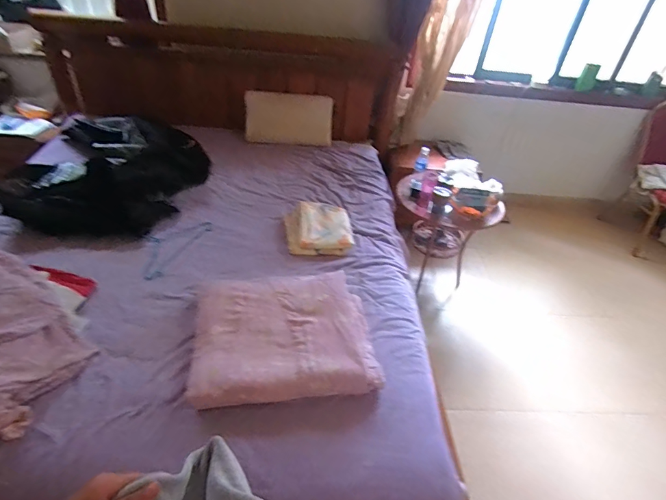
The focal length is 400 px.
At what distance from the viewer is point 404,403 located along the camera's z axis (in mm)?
1111

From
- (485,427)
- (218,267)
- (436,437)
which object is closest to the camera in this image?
(436,437)

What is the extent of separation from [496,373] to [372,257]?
882mm

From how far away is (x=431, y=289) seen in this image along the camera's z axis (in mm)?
2605

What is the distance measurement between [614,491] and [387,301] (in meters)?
1.241

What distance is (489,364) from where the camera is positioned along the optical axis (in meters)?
1.985

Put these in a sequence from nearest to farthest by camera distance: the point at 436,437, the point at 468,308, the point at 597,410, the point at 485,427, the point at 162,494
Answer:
the point at 162,494 < the point at 436,437 < the point at 485,427 < the point at 597,410 < the point at 468,308

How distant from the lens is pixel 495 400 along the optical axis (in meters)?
1.823

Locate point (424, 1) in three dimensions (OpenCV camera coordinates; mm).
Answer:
(561, -1531, 2452)

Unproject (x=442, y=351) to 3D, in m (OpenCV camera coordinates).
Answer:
(0.597, 0.550, 2.170)

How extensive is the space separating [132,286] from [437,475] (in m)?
1.116

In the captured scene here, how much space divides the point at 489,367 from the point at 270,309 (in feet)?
4.118

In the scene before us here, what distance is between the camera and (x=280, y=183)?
83.81 inches

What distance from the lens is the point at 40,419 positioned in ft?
3.313

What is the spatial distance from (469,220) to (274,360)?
1.378 meters

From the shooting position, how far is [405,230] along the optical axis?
2.474m

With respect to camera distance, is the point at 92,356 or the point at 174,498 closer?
the point at 174,498

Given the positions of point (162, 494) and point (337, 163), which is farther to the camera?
point (337, 163)

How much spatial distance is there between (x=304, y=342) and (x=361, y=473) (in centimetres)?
36.9

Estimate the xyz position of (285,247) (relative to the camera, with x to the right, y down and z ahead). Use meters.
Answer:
(-0.195, -0.010, 1.643)

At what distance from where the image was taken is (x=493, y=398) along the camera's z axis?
1.837 metres

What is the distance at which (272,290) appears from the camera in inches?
54.09

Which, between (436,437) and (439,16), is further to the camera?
(439,16)
